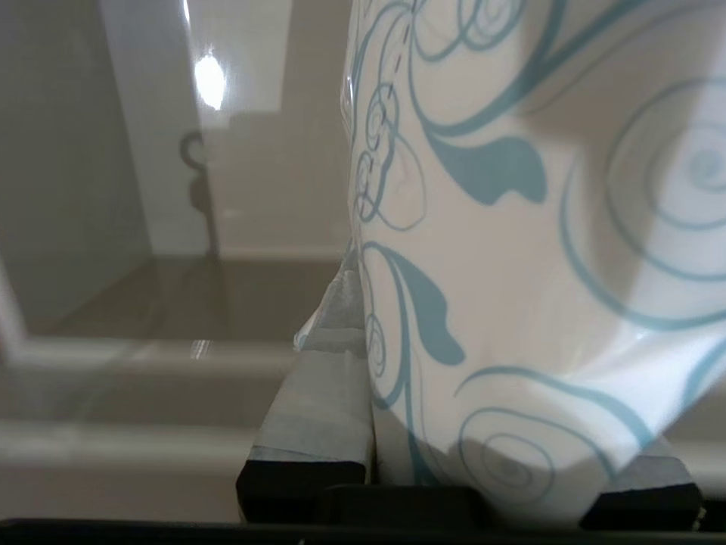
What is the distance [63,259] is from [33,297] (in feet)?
0.119

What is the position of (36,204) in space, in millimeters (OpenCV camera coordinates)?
(-193, -40, 304)

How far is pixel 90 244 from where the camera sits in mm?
354

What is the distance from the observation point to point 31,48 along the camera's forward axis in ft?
0.980

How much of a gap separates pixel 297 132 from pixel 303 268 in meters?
0.109

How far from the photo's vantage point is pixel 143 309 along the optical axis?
0.353 meters

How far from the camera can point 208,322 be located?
0.341 m

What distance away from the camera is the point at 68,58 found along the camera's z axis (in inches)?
13.09

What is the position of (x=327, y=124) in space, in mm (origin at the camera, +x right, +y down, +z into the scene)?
(-27, -115, 387)

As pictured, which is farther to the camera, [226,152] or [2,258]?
[226,152]

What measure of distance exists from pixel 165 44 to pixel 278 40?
0.086 metres

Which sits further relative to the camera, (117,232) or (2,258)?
(117,232)

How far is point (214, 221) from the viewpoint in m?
0.428

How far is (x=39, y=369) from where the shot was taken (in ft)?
0.976

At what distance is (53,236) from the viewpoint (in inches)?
12.47

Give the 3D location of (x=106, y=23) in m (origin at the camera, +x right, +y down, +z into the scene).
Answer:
(-0.188, -0.183, 0.375)

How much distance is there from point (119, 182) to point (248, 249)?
11.0cm

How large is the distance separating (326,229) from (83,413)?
223 mm

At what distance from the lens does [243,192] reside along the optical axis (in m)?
0.416

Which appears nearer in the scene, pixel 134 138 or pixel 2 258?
pixel 2 258

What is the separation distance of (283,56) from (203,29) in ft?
0.199
